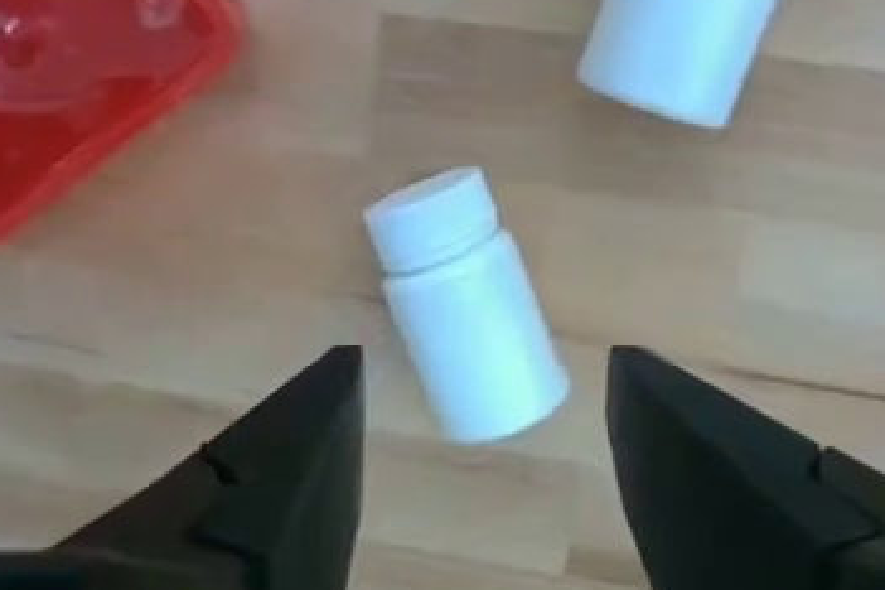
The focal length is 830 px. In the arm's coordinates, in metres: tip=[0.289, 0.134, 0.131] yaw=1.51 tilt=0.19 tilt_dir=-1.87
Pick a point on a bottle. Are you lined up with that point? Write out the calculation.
Bottle: at (465, 306)
Going straight down, the gripper lands at: (549, 166)
Error right in the image: about -0.019 m
Error up in the image: about -0.031 m
Image right, in the arm's axes = (cos(yaw), sin(yaw)) = (cos(1.51), sin(1.51)) = (0.061, 0.998)
Image up, in the arm's axes = (-sin(yaw), cos(yaw)) = (-0.998, 0.061)
Move = error right * image right + error up * image up = -0.019 * (0.061, 0.998) + (-0.031) * (-0.998, 0.061) = (0.030, -0.021) m
New position = tip + move = (0.289, 0.134) + (0.030, -0.021) = (0.319, 0.113) m
Length of the move = sqrt(0.030^2 + (-0.021)^2) = 0.037 m
Lined up (within 0.02 m)? 0.037 >= 0.02, so no
